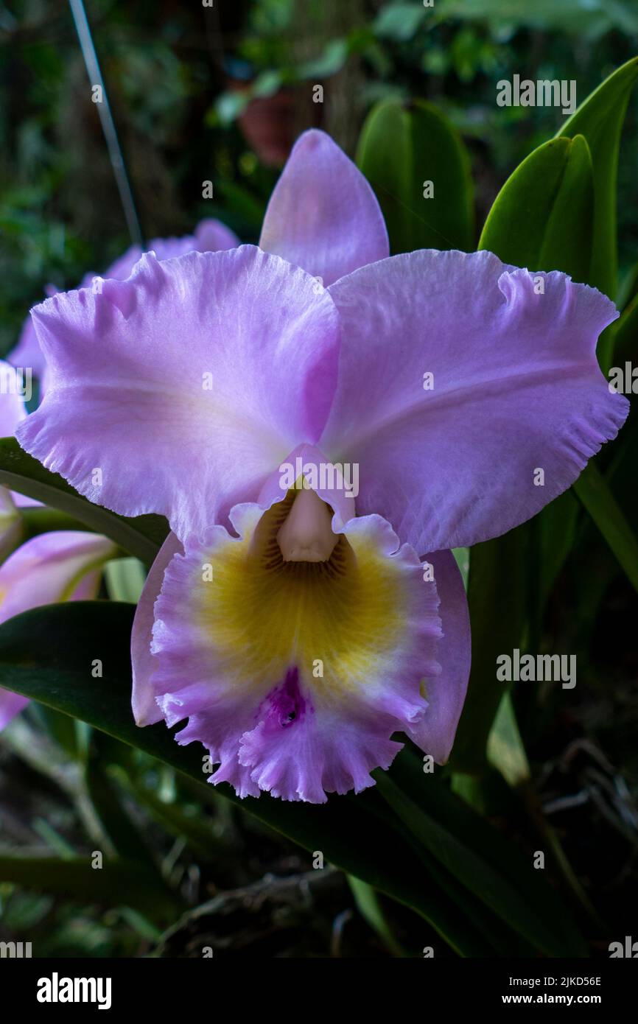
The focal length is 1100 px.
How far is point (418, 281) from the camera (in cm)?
23.6
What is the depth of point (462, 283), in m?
0.234
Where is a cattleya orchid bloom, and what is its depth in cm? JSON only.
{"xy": [314, 407], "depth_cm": 25.0}
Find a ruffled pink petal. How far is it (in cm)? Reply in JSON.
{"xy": [183, 381], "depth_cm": 24.7}
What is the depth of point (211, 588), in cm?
24.8
